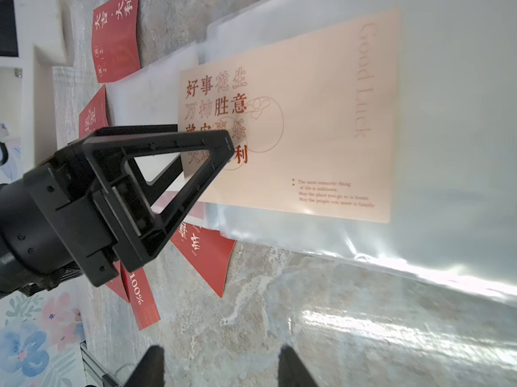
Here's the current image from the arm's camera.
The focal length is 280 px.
Which direction, left or right, aligns the end effector with the cream card @ <304, 97>?
[a] left [b] right
b
Seen from my wrist camera, is the cream card @ <304, 97> above or below my line, and how far?
[a] down 6.3 centimetres [b] up 6.3 centimetres
b
From the tips of the fingers, how far forward along the approach axis is the cream card @ <304, 97>?
[a] 34.9 centimetres [b] 16.1 centimetres [c] 11.0 centimetres [d] 23.7 centimetres
c
